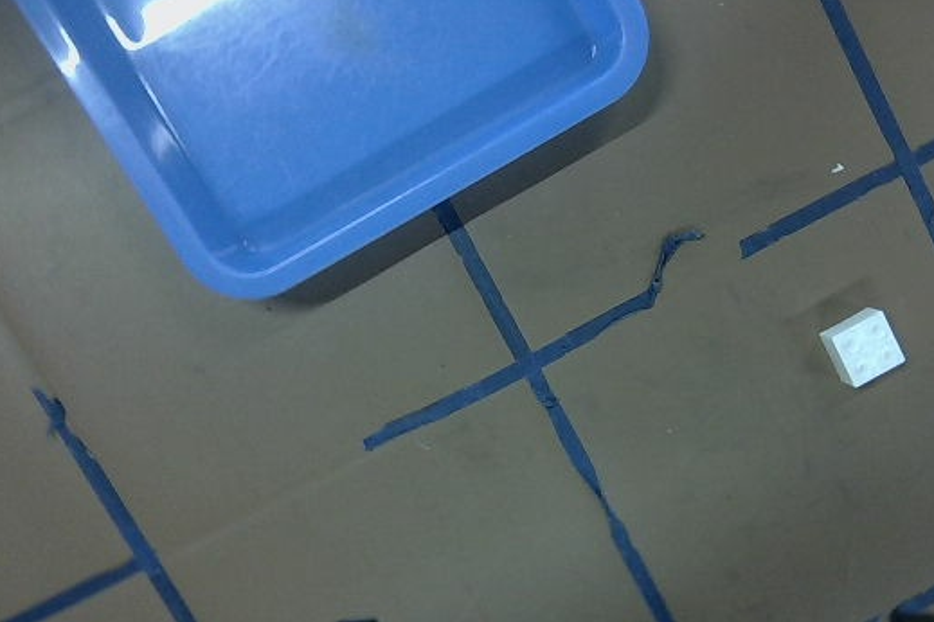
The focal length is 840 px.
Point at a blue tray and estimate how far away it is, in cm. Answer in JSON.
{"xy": [299, 74], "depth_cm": 44.0}
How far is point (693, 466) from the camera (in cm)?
47.8
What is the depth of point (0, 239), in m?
0.444
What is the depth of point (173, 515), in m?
0.466
